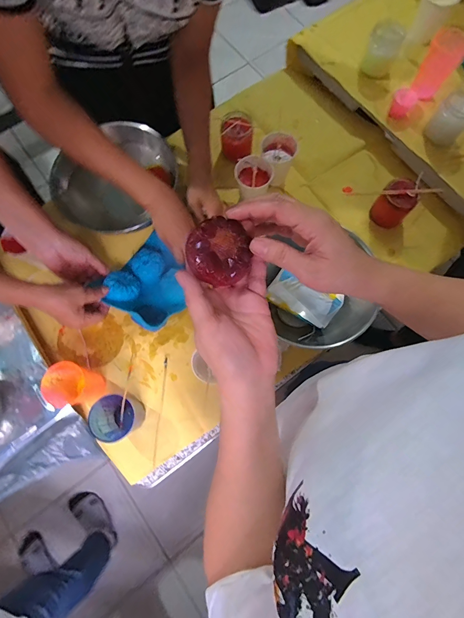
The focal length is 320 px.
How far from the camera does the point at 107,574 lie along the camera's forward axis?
1027mm

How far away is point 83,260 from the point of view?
0.570m

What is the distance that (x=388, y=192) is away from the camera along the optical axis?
0.611 meters

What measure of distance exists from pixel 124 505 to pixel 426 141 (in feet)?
4.526

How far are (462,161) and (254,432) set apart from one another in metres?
0.708

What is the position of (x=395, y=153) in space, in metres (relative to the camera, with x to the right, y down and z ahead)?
(0.357, -0.340, 0.704)

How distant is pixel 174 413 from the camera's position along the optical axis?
587 millimetres

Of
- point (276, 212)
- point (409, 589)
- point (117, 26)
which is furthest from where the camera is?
point (117, 26)

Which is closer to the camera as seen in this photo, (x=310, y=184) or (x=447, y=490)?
(x=447, y=490)

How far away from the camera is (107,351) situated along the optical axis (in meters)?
0.614

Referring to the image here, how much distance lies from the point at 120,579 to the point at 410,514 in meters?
1.230

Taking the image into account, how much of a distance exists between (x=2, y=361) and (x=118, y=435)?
0.245 meters

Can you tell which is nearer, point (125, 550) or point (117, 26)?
point (117, 26)

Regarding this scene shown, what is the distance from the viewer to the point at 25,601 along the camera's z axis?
0.635m

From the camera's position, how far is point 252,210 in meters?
0.293

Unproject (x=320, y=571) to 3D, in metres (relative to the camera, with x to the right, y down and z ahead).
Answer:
(0.050, 0.147, 0.181)

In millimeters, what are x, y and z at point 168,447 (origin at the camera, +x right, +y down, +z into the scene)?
(-112, 245, 568)

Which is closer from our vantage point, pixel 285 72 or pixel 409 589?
pixel 409 589

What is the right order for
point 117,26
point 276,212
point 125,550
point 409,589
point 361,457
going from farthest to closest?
point 125,550
point 117,26
point 276,212
point 361,457
point 409,589

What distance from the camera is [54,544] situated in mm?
1118

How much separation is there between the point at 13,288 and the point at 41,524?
1090mm

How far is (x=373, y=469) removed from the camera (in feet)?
0.661

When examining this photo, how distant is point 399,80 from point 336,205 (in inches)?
12.19
